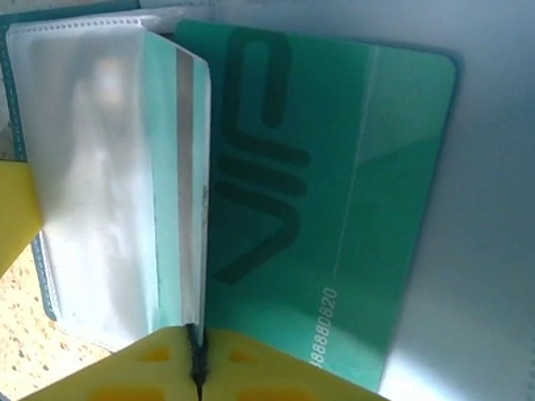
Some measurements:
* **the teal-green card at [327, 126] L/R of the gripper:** right
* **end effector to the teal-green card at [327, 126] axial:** 2.3 cm
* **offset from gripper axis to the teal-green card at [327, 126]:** 2.4 cm right; 3.6 cm up
